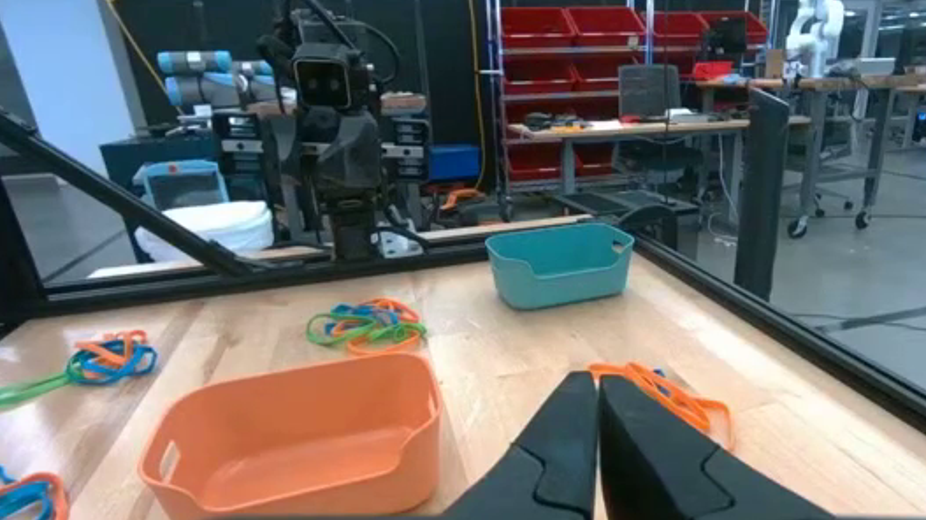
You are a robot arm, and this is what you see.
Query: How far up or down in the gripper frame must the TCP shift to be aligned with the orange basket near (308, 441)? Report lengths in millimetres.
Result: 169mm down
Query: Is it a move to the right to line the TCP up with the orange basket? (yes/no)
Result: No
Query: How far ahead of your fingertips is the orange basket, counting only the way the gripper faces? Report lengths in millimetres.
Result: 229mm
